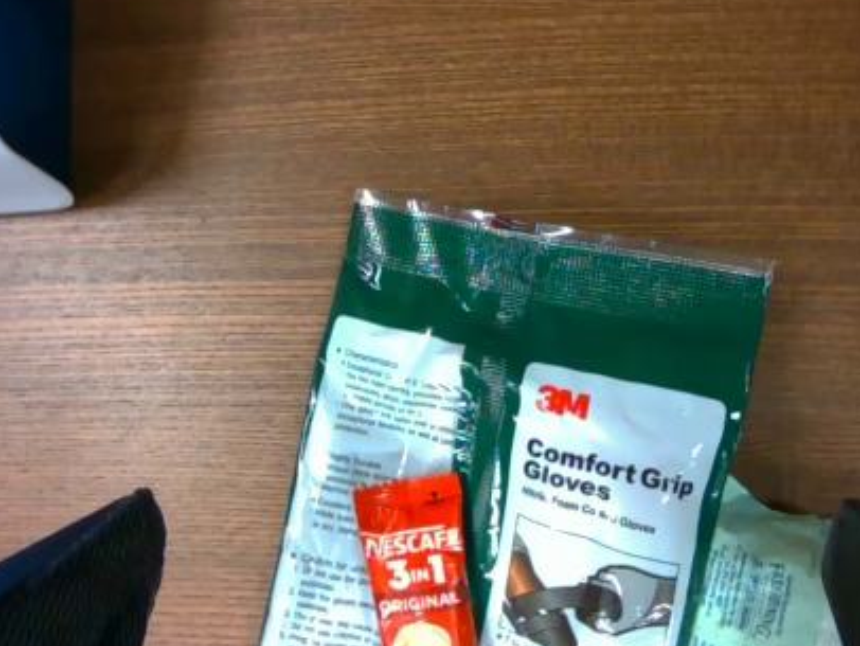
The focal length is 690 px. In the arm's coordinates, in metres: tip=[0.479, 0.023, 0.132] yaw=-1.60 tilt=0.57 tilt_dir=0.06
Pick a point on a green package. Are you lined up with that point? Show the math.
Green package: pixel (534, 365)
Going straight down, the gripper lands at: (513, 447)
Error right in the picture: about 0.006 m
Error up in the picture: about 0.025 m
Picture right, in the arm's axes = (cos(yaw), sin(yaw)) = (cos(-1.60), sin(-1.60)) = (-0.029, -1.000)
Picture up, in the arm's axes = (-sin(yaw), cos(yaw)) = (1.000, -0.029)
Move = error right * picture right + error up * picture up = 0.006 * (-0.029, -1.000) + 0.025 * (1.000, -0.029) = (0.025, -0.007) m
New position = tip + move = (0.479, 0.023) + (0.025, -0.007) = (0.504, 0.016) m
Distance to move = sqrt(0.025^2 + (-0.007)^2) = 0.026 m
Lined up (within 0.02 m)? 0.026 >= 0.02, so no
